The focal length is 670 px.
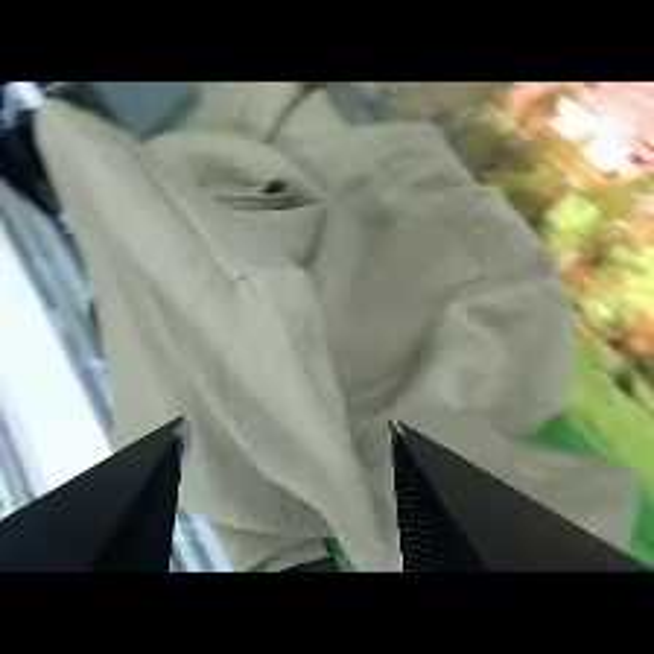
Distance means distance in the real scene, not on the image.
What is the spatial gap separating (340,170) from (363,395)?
17.1 centimetres

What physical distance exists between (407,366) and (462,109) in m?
0.206

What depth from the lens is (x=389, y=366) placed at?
458 mm

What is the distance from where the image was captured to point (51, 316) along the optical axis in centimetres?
58.7

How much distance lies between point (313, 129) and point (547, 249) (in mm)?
201

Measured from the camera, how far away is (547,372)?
422mm

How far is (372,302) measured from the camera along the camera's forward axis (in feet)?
1.538

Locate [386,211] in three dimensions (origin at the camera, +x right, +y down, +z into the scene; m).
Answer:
(0.074, -0.109, 0.481)

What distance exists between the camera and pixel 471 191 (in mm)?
465

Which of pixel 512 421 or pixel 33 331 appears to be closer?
pixel 512 421

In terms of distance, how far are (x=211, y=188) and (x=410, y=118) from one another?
16.3cm

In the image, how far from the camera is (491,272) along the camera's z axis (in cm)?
44.4

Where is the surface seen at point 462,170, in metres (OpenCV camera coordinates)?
(0.128, -0.137, 0.478)

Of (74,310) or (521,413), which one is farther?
(74,310)

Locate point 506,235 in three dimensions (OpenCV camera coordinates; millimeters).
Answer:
(149, -85, 447)

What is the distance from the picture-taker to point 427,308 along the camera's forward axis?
17.84 inches

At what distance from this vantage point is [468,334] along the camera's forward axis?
0.428 metres

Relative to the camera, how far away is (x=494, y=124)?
1.607 feet

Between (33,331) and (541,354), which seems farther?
(33,331)

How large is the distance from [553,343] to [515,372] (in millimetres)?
30

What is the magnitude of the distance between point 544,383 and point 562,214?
0.396ft
